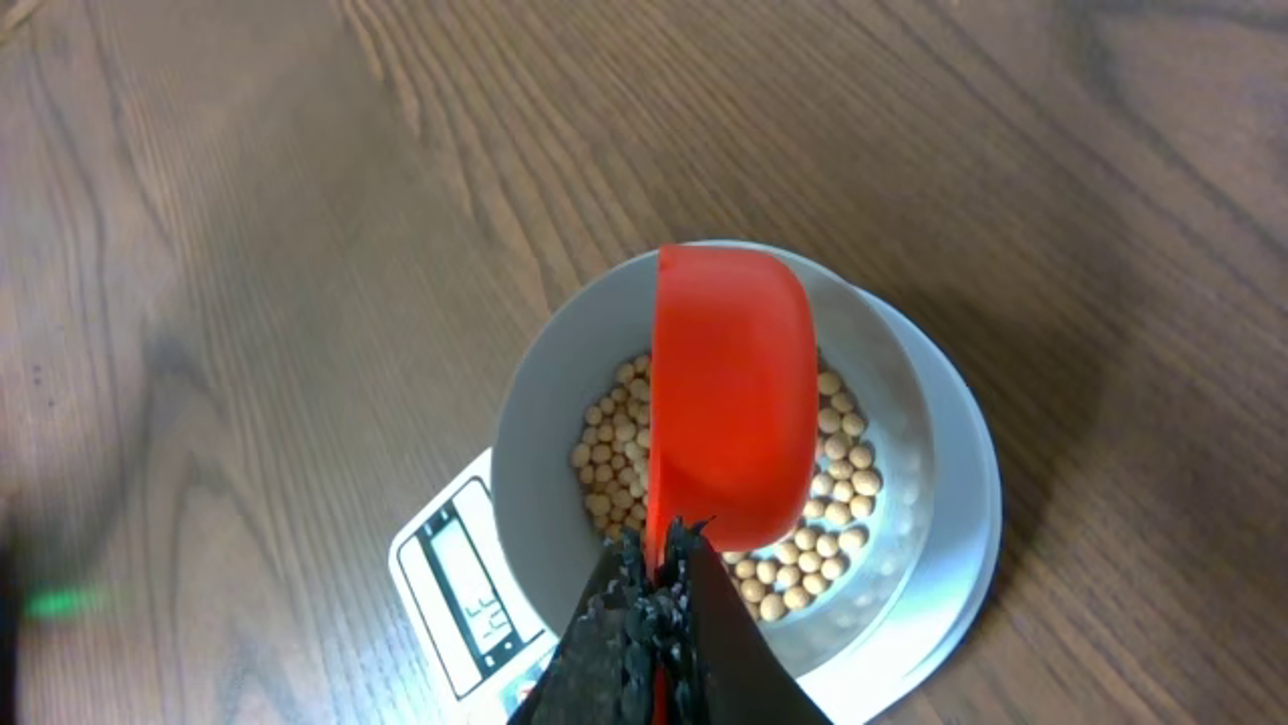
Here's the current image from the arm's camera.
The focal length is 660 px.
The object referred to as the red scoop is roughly 6 centimeters long.
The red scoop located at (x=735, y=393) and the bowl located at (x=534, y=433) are 10 centimeters apart.
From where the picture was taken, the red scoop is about 12 centimeters away.
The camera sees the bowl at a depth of 20 centimeters.
